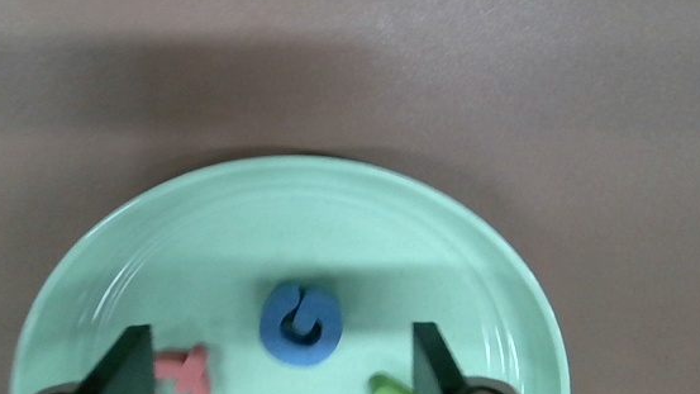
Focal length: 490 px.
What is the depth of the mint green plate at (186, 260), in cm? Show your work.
Actual span ≈ 17.2 cm
Opposite edges: (32, 307), (550, 307)
Span in pixels = 550 - 32 = 518 px
Distance = focal length × actual span / span in pixels = 490 × 17.2 / 518 = 16.3 cm
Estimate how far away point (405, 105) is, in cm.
17.6
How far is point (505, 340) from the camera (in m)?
0.184
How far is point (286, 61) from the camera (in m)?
0.173
